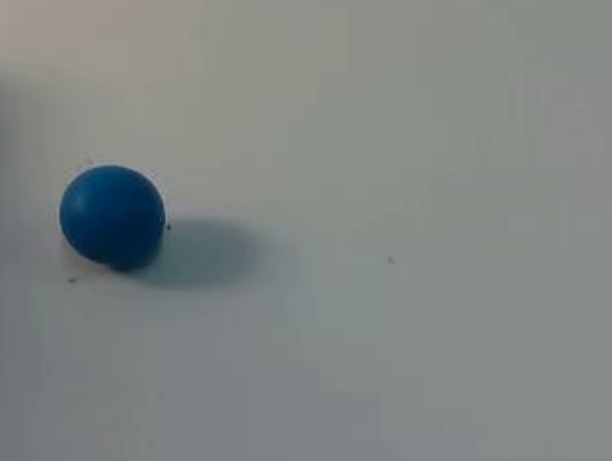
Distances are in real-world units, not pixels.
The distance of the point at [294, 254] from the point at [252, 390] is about 8 cm.
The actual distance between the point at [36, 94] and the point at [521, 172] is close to 24 cm.
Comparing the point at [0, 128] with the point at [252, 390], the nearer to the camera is the point at [252, 390].
